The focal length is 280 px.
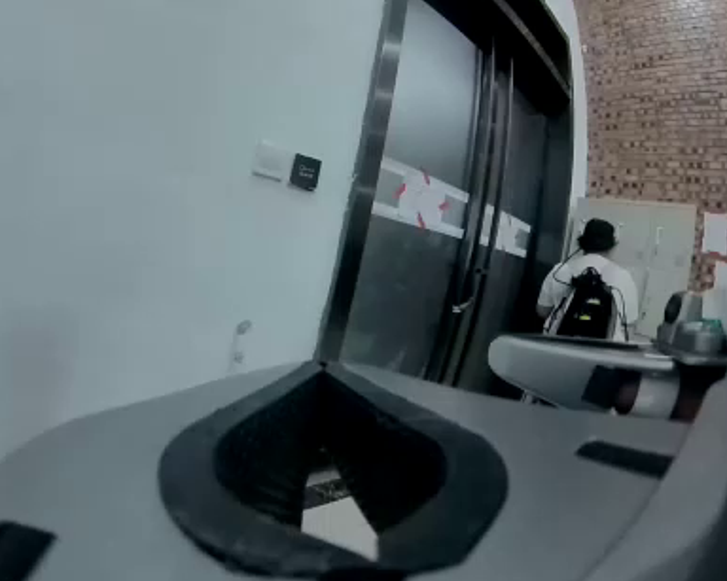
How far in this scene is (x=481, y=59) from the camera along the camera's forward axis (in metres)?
1.283

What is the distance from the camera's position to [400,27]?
0.720 m

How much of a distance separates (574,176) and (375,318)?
1.975m

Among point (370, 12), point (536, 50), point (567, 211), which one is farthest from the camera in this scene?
point (567, 211)

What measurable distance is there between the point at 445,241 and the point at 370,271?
0.495m

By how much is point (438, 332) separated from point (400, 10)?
1.506 m

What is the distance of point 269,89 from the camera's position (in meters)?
0.594

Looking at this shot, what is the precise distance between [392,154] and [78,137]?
1.068 meters

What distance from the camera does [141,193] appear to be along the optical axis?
0.499 meters

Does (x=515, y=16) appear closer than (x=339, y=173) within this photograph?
No

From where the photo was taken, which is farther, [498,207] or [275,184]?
[498,207]

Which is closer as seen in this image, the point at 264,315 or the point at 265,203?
the point at 265,203

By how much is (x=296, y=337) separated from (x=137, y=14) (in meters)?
0.980

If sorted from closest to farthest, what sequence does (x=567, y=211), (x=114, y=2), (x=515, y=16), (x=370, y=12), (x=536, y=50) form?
(x=114, y=2) → (x=370, y=12) → (x=515, y=16) → (x=536, y=50) → (x=567, y=211)

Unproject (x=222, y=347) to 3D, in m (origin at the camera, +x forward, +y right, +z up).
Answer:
(0.724, -0.375, -0.166)

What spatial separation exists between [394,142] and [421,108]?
0.245 m

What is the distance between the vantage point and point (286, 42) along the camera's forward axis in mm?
572

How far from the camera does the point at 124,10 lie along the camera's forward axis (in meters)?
0.312

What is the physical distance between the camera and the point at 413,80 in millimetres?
1053

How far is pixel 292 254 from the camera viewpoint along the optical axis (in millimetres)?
772

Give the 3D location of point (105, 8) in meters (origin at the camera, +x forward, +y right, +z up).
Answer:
(0.283, -0.577, 0.623)

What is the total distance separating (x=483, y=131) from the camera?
4.490ft

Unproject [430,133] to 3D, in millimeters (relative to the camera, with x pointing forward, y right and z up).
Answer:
(1193, 332, 712)
